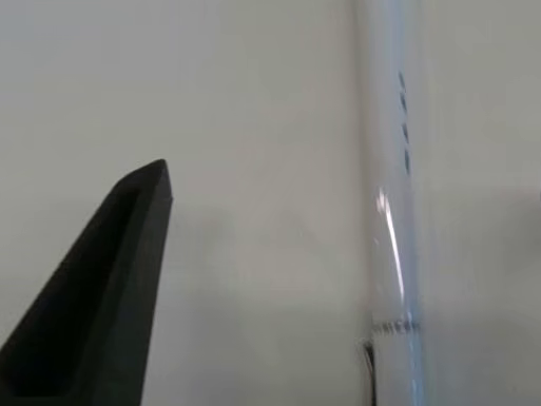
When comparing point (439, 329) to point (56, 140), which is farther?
point (56, 140)

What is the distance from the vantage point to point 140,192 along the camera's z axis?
0.11m

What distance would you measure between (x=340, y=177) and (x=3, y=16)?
8.9 centimetres

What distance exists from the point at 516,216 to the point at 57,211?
100 mm

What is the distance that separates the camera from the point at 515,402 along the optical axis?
0.434 feet

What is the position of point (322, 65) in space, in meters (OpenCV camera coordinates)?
(0.012, -0.030, 0.151)

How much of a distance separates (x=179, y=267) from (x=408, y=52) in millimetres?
69

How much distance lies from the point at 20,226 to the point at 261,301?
0.187 ft

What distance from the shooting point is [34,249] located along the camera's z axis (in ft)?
0.50

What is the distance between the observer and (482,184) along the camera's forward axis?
141 mm

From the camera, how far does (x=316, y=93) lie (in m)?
0.15

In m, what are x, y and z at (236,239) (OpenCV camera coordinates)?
(-0.007, 0.008, 0.147)

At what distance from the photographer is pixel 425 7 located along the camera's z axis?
0.15m

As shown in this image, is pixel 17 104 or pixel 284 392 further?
pixel 17 104

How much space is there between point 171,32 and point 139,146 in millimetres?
28

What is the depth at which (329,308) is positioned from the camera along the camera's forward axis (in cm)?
14.1

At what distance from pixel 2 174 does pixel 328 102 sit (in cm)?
7.5

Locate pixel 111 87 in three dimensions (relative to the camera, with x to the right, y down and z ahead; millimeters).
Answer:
(-36, -26, 158)

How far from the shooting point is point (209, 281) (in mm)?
146

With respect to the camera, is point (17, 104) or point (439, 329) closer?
point (439, 329)

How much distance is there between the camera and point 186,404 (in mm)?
142
